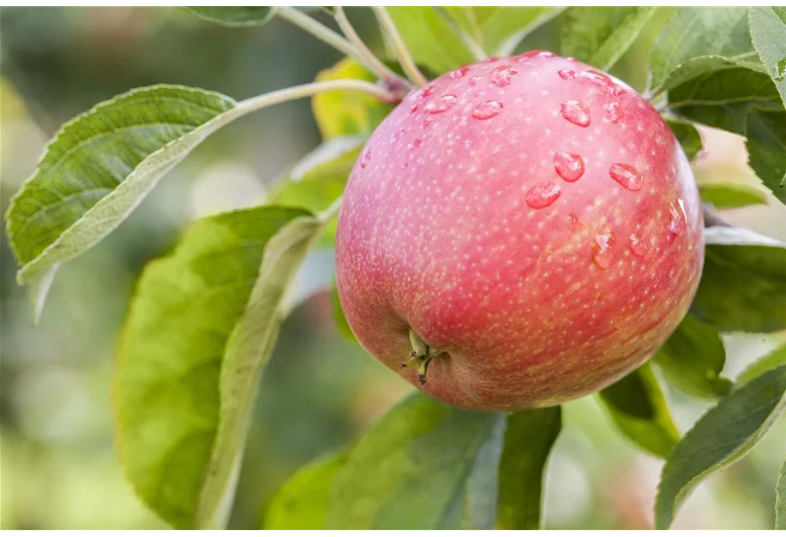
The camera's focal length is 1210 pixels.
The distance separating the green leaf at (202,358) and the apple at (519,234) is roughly 10.8 cm.
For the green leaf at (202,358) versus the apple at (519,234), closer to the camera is the apple.
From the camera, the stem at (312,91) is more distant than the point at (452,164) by 3.6 cm.
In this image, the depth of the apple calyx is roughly 23.5 cm.
